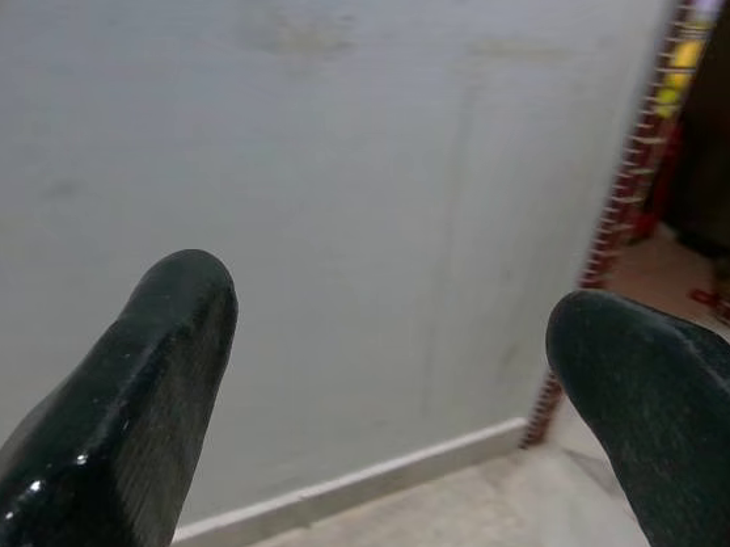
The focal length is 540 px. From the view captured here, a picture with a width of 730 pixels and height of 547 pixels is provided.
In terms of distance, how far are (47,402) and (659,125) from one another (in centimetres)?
92.8

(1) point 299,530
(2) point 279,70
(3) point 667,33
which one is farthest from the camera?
(1) point 299,530

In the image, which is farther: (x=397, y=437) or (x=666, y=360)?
(x=397, y=437)

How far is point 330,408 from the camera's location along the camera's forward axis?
2.728 feet

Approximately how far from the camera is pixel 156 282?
3.47 inches

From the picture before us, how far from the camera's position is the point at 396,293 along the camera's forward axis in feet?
2.58

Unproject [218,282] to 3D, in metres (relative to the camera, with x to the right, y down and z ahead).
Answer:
(-0.025, 0.002, 0.092)

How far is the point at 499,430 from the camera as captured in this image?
41.33 inches

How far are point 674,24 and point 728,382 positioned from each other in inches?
34.18

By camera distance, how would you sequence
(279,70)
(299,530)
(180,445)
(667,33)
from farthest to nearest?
(299,530)
(667,33)
(279,70)
(180,445)

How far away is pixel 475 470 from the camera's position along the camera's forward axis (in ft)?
3.47

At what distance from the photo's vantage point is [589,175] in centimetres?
84.2

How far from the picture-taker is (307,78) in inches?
22.95

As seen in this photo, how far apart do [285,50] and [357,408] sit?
0.54 metres

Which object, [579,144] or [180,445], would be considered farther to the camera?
[579,144]

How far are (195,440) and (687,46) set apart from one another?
907 mm

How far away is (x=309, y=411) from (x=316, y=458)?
0.347ft

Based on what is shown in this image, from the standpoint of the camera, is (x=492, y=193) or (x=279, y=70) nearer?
(x=279, y=70)

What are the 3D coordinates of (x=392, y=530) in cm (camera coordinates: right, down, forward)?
(4.7, 44.8, 94.4)

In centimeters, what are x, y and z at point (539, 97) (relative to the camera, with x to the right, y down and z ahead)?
(24.3, -24.7, 75.1)

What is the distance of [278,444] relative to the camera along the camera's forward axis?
820 mm

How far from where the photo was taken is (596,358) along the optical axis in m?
0.09

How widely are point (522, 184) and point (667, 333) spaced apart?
2.483ft
